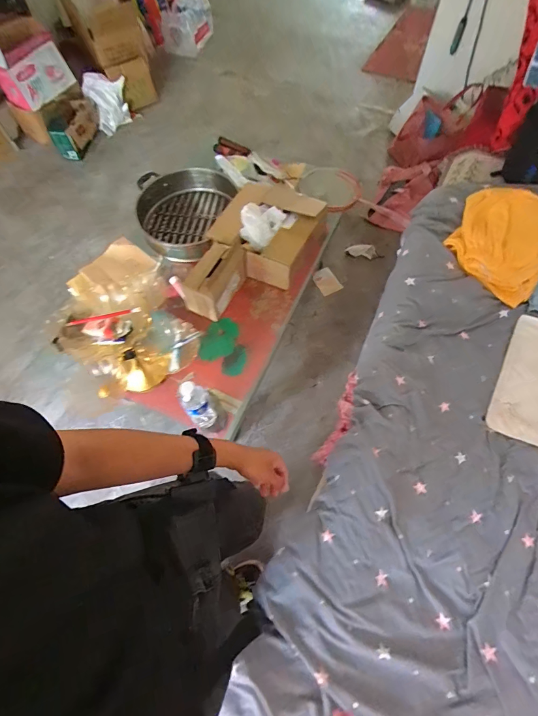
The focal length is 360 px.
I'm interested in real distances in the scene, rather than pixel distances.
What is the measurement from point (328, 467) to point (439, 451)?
27.4cm

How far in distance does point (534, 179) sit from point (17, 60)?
2.187m

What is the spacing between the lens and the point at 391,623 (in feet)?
2.532

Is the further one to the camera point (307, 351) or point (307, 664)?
point (307, 351)

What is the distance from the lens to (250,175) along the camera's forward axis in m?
1.297

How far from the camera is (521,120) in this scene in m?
1.318

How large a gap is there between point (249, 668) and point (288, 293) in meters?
1.098

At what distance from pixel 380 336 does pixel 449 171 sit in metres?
0.913

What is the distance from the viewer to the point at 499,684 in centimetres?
71.5

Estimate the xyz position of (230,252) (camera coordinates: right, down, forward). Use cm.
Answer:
(-11.1, -30.8, 105.7)

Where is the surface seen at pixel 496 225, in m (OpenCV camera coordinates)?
(0.698, -0.406, 1.118)

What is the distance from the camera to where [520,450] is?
900 millimetres

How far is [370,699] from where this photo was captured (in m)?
0.719

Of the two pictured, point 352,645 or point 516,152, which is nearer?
point 352,645

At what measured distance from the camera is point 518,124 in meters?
1.332

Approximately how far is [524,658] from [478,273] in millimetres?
937

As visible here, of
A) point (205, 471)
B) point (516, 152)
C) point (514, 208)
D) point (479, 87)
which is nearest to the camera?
point (205, 471)

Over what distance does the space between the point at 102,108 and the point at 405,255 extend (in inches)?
80.22

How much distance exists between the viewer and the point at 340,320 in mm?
1574

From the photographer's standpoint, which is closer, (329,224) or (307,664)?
(307,664)

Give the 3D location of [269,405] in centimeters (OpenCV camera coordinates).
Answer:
(0.1, 19.3, 148.9)

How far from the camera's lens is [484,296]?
3.549ft

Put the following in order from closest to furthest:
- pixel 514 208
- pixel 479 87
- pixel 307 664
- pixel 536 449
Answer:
pixel 307 664
pixel 536 449
pixel 514 208
pixel 479 87
